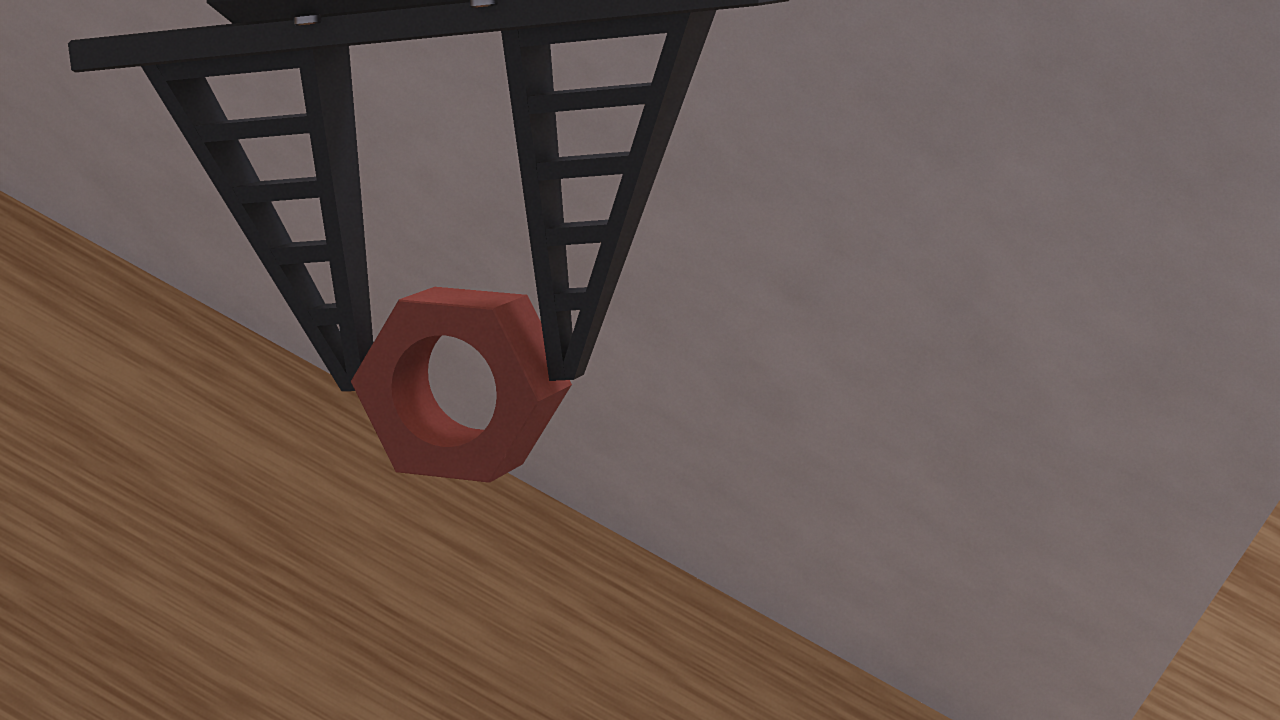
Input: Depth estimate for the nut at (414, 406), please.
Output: 19.7 inches
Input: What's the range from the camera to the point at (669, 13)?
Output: 18.2 inches
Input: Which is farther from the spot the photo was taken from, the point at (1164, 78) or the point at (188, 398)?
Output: the point at (188, 398)
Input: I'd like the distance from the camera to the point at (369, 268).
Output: 59.6 inches
